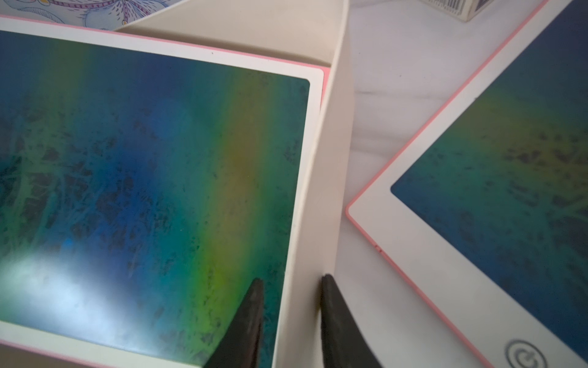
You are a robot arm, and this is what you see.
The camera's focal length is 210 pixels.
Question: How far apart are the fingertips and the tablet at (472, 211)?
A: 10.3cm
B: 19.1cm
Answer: A

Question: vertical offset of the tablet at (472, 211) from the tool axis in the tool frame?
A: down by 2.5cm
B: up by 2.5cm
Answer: B

